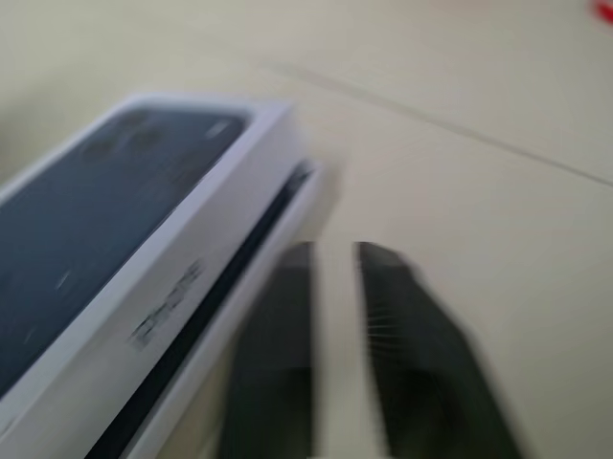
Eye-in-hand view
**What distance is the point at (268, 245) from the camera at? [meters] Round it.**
0.14 m

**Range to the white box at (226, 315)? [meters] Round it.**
0.12 m

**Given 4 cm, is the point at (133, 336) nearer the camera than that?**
no

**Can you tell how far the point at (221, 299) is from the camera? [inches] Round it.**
5 in

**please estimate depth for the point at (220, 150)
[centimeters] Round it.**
13 cm

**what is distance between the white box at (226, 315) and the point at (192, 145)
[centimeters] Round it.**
6 cm

